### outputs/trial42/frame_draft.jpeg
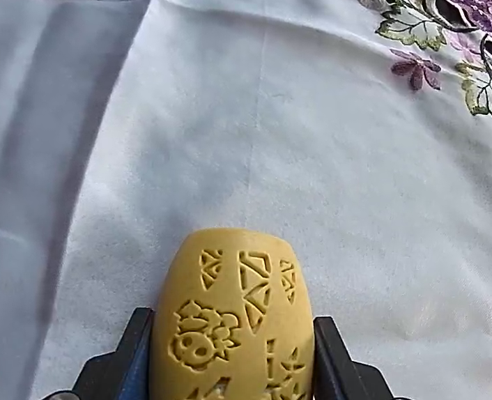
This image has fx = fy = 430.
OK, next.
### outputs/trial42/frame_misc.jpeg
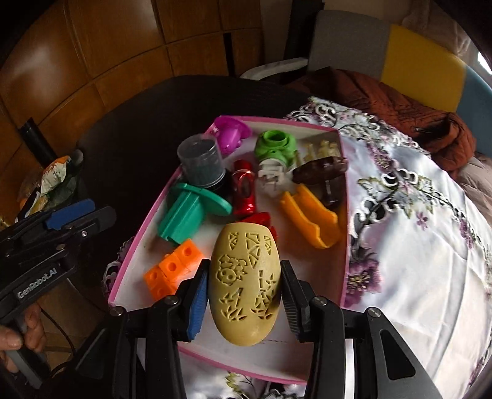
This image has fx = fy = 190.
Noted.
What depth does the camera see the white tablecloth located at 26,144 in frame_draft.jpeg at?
Around 5.2 in.
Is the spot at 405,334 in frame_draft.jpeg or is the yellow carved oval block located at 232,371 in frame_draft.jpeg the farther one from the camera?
The spot at 405,334 in frame_draft.jpeg.
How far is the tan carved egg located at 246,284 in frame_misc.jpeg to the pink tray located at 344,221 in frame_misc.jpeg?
Around 4.5 in.
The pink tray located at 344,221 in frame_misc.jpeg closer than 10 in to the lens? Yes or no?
Yes.
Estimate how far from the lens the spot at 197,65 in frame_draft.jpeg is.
Around 6.5 in.
